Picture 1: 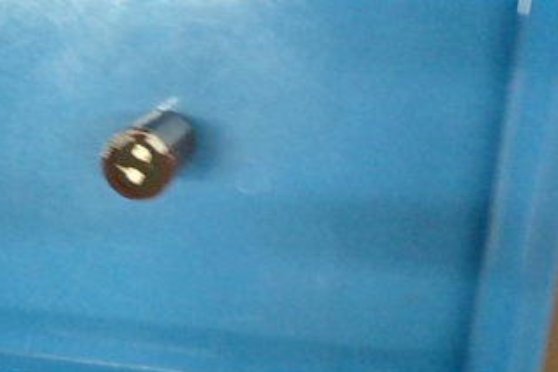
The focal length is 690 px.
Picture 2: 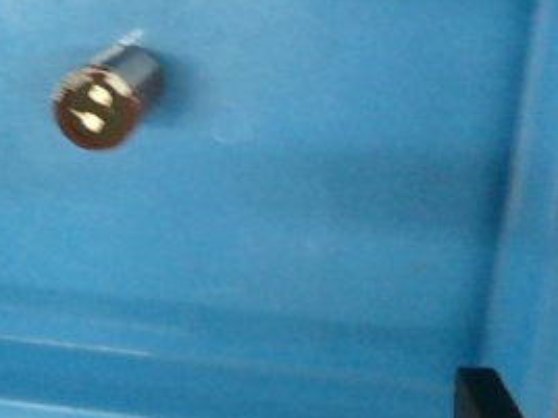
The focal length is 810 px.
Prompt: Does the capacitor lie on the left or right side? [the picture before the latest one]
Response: Left

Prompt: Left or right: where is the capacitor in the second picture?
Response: Left

